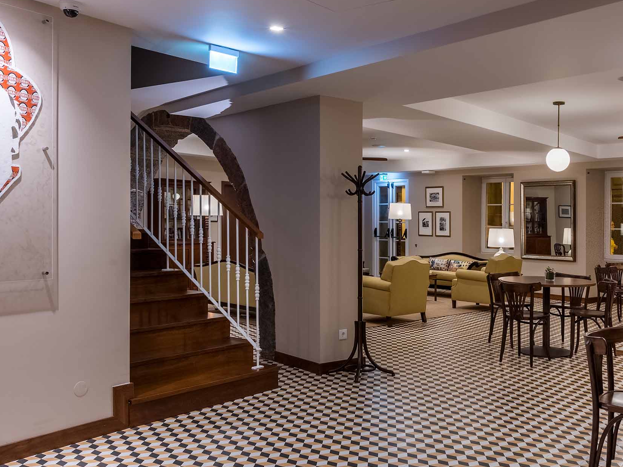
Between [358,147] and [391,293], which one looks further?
[391,293]

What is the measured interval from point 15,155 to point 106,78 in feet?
2.51

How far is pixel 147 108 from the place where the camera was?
6.98 m

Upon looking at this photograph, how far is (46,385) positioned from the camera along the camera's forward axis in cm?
398

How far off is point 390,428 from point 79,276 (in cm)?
221

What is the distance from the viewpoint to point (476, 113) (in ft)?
23.1

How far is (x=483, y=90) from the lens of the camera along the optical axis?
504 centimetres

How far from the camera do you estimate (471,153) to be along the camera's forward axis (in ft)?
36.2

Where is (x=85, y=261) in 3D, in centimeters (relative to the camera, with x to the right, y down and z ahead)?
(-138, 17, 414)

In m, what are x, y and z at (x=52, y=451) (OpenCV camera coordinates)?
(-1.51, 1.30, 3.98)

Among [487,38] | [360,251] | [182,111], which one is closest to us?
[487,38]

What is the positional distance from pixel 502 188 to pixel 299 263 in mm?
7182

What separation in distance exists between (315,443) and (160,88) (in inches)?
148

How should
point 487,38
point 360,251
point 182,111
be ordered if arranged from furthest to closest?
point 182,111, point 360,251, point 487,38

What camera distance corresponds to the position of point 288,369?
230 inches

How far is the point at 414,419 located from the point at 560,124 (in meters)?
5.30

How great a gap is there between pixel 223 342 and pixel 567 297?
785 cm

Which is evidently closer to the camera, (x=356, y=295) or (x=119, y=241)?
(x=119, y=241)

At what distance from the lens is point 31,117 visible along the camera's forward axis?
154 inches

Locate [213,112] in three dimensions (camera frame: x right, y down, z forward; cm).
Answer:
(-99, -126, 663)

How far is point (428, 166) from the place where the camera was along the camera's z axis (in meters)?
11.7

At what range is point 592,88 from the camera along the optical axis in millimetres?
5736

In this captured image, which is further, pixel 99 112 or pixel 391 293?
pixel 391 293
